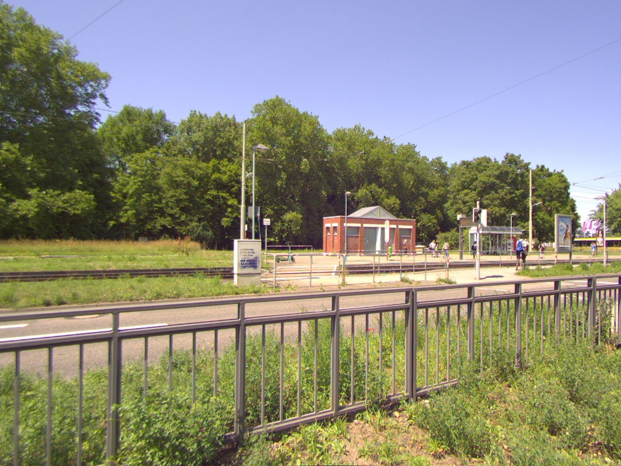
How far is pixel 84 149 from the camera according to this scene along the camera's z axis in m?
44.6

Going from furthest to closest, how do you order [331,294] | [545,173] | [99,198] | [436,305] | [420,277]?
[545,173], [99,198], [420,277], [331,294], [436,305]

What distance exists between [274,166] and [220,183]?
12.5 metres

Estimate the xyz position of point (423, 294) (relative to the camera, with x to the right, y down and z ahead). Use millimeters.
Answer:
(3326, 1730, 11004)

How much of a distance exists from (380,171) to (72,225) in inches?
1889

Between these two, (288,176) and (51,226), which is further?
(288,176)

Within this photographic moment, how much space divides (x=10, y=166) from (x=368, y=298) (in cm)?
3861

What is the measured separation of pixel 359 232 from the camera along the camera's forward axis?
110 ft

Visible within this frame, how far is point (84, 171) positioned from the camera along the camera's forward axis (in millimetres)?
43192

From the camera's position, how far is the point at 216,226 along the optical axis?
52.6m

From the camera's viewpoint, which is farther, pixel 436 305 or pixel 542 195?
pixel 542 195

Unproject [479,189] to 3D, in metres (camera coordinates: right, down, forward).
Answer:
(27.12, -6.72, 59.47)

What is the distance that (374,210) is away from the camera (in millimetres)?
34409

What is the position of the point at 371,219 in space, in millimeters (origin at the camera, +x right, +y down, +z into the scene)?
(5529, -1120, 34002)

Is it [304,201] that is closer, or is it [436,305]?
[436,305]

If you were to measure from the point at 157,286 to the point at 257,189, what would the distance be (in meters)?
43.9

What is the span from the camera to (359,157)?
67472mm

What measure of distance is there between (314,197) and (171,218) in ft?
84.5

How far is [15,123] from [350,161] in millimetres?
45741

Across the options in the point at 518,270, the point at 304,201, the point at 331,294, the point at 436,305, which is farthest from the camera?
the point at 304,201

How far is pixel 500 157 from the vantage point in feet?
199

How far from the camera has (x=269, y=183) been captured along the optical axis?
186ft

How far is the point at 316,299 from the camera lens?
10.1 metres
